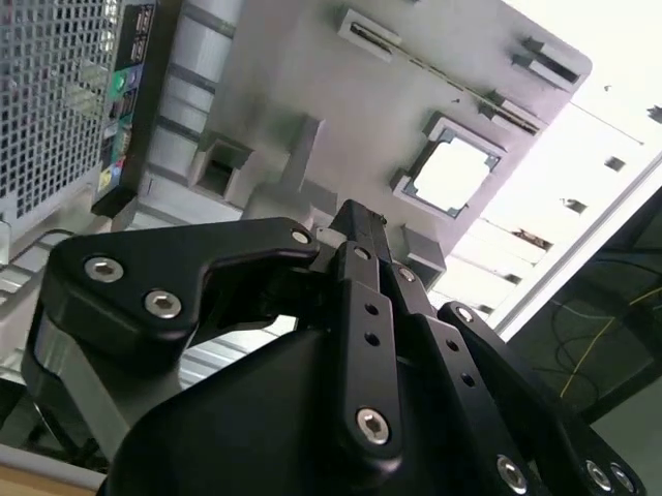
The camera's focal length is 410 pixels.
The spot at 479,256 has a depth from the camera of 0.351 metres.
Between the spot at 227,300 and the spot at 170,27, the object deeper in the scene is the spot at 170,27.
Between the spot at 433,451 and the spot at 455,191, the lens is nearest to the spot at 433,451.
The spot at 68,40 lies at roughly 0.181 metres from the camera.
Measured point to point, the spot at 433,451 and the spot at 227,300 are 0.059 metres apart.
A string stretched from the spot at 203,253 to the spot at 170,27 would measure 0.226 metres.
